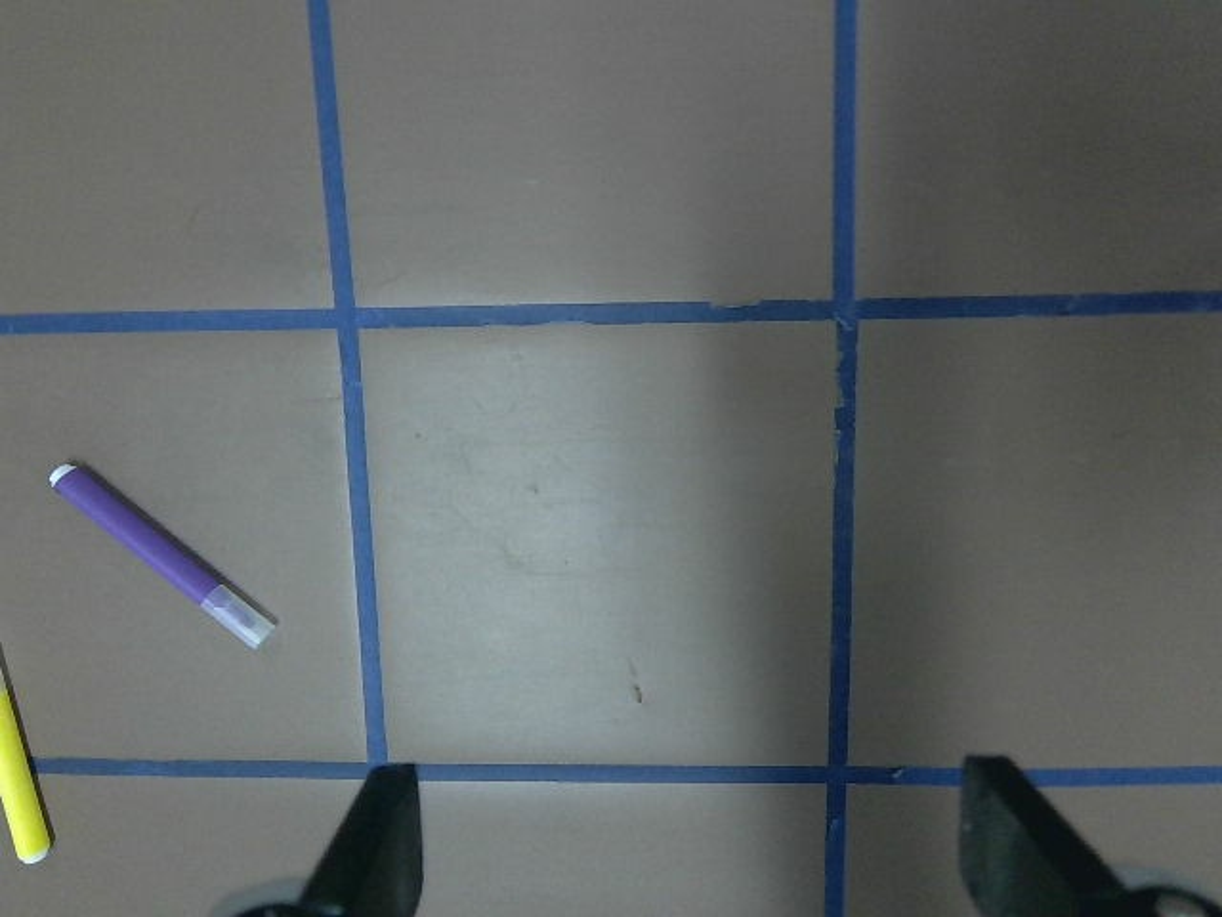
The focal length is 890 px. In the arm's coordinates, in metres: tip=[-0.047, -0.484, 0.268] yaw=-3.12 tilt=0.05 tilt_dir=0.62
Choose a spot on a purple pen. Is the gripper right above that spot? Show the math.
Purple pen: at (79, 486)
Spot straight below the gripper: (667, 497)
Offset right in the picture: about -0.294 m
Offset up in the picture: about 0.013 m
Picture right, in the arm's axes = (cos(yaw), sin(yaw)) = (cos(-3.12), sin(-3.12)) = (-1.000, -0.022)
Picture up, in the arm's axes = (-sin(yaw), cos(yaw)) = (0.022, -1.000)
Move = offset right * picture right + offset up * picture up = -0.294 * (-1.000, -0.022) + 0.013 * (0.022, -1.000) = (0.294, -0.007) m
Target = tip + move = (-0.047, -0.484) + (0.294, -0.007) = (0.247, -0.491) m
Distance to move = sqrt(0.294^2 + (-0.007)^2) = 0.294 m
Lined up (within 0.02 m)? 0.294 >= 0.02, so no
